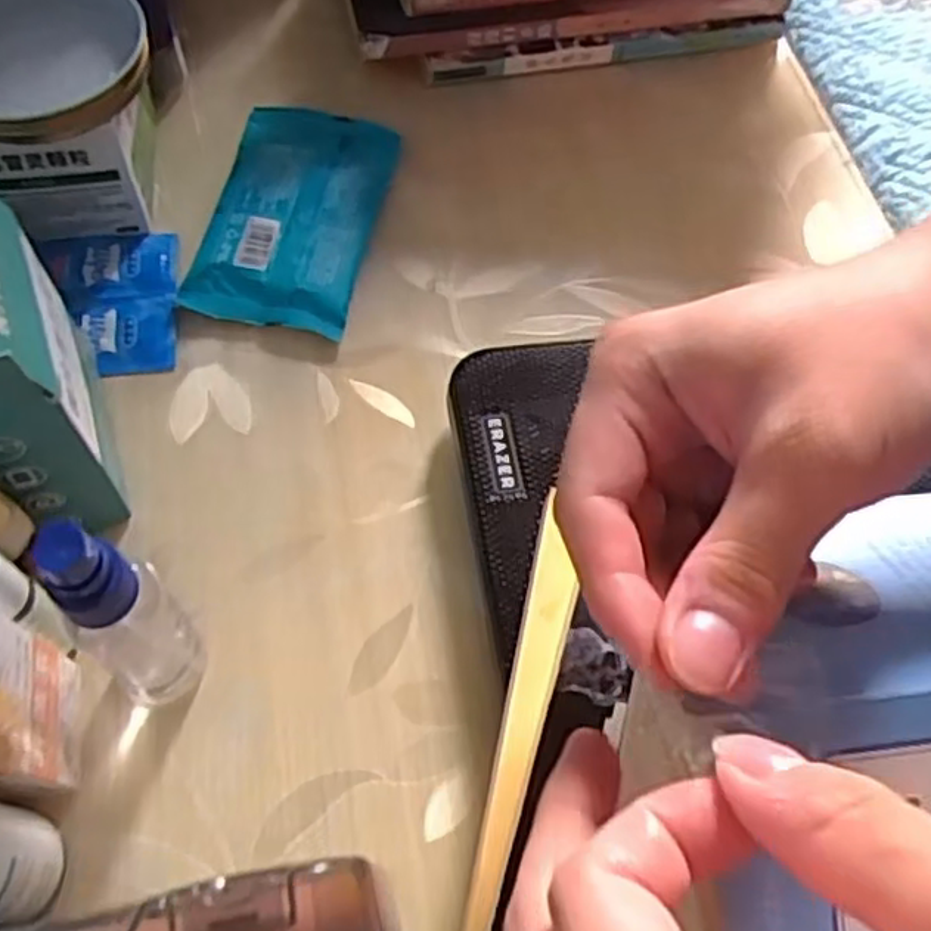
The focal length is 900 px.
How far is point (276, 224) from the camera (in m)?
0.440
